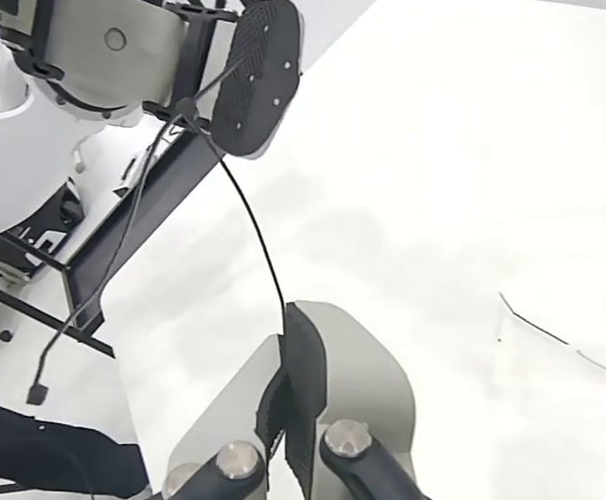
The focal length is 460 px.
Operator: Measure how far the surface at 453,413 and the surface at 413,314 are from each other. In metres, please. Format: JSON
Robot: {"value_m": 0.084}
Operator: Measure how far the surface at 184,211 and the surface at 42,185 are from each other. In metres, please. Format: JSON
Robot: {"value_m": 0.284}
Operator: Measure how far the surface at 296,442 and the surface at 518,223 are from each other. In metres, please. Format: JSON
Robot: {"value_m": 0.303}
